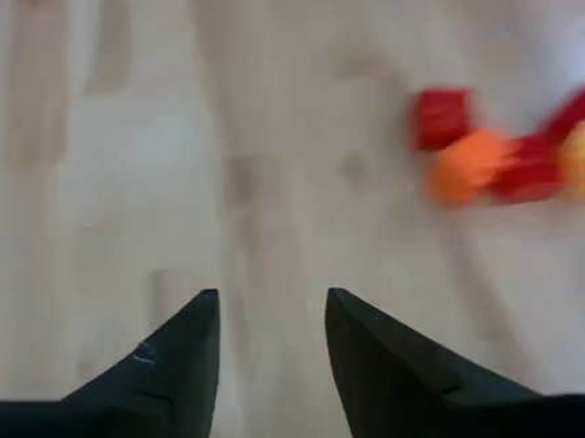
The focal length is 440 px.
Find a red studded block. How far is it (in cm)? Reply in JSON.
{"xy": [440, 108], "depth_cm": 24.9}
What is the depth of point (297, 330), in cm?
22.2
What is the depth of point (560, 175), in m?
0.228
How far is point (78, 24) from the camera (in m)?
0.319
